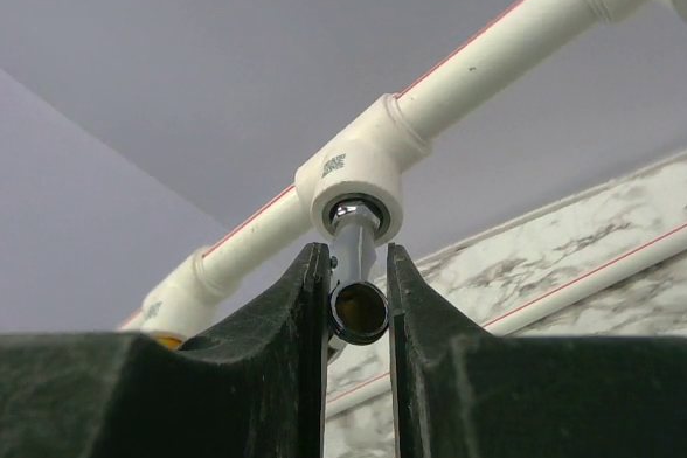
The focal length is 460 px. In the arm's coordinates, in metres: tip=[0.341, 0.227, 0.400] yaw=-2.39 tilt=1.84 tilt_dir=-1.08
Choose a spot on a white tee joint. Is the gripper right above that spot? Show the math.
White tee joint: at (351, 178)
Where the gripper would land: (363, 262)
Error right in the image ≈ 0.004 m
Error up in the image ≈ 0.036 m
Image right, in the arm's axes = (cos(yaw), sin(yaw)) = (cos(-2.39), sin(-2.39)) = (-0.731, -0.683)
Image up, in the arm's axes = (-sin(yaw), cos(yaw)) = (0.683, -0.731)
Move = error right × image right + error up × image up = 0.004 × (-0.731, -0.683) + 0.036 × (0.683, -0.731) = (0.022, -0.029) m
Goal = tip + move = (0.341, 0.227) + (0.022, -0.029) = (0.363, 0.198) m
Length of the move = √(0.022² + (-0.029)²) = 0.036 m
Lined up (within 0.02 m)? 0.036 ≥ 0.02, so no
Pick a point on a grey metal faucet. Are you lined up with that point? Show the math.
Grey metal faucet: at (354, 286)
Where the gripper would land: (363, 262)
Error right in the image ≈ -0.002 m
Error up in the image ≈ -0.013 m
Image right, in the arm's axes = (cos(yaw), sin(yaw)) = (cos(-2.39), sin(-2.39)) = (-0.731, -0.683)
Image up, in the arm's axes = (-sin(yaw), cos(yaw)) = (0.683, -0.731)
Move = error right × image right + error up × image up = -0.002 × (-0.731, -0.683) + (-0.013) × (0.683, -0.731) = (-0.007, 0.011) m
Goal = tip + move = (0.341, 0.227) + (-0.007, 0.011) = (0.334, 0.238) m
Length of the move = √((-0.007)² + 0.011²) = 0.013 m
Lined up (within 0.02 m)? 0.013 < 0.02, so yes
